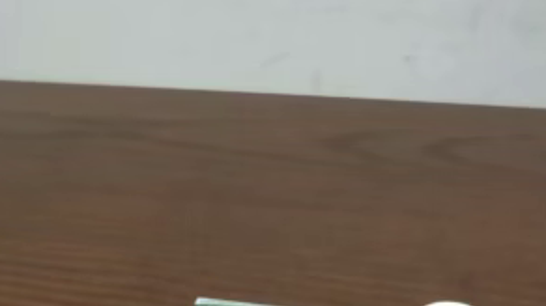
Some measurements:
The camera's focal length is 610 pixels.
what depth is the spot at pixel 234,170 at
About 19.5 inches.
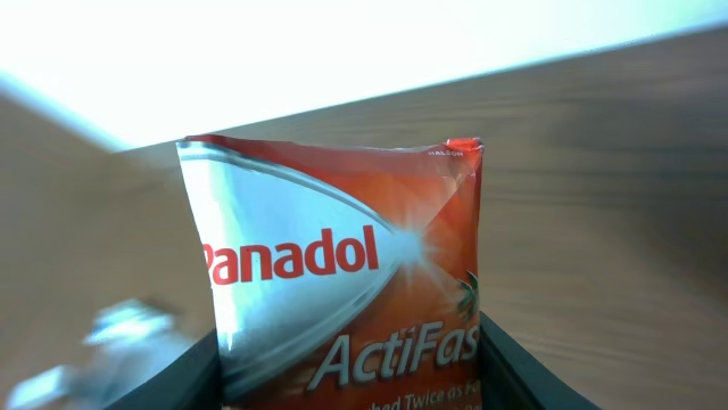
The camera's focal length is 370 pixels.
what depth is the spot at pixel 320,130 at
About 20.8 inches.
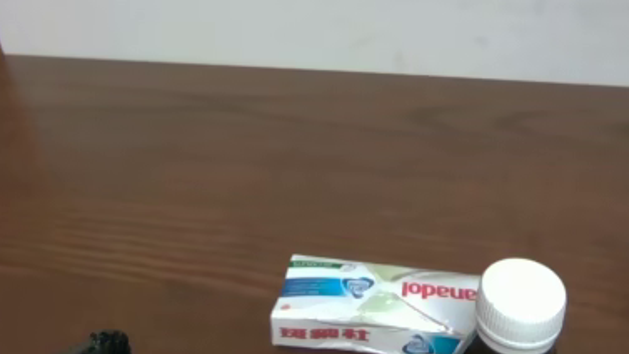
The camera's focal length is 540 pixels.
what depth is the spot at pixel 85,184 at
About 18.0 inches.
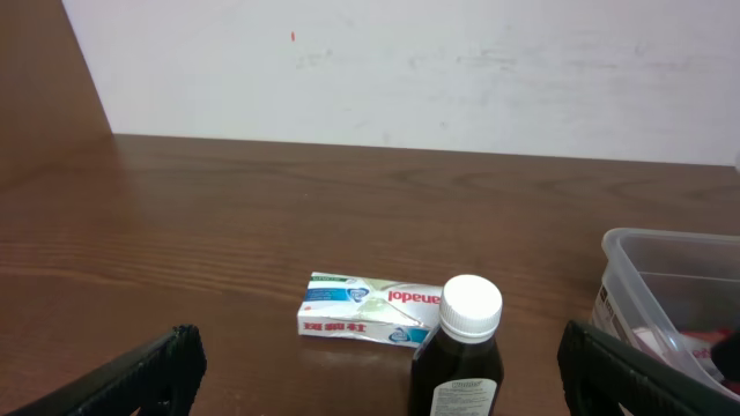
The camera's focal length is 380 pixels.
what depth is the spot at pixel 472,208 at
About 18.3 inches.
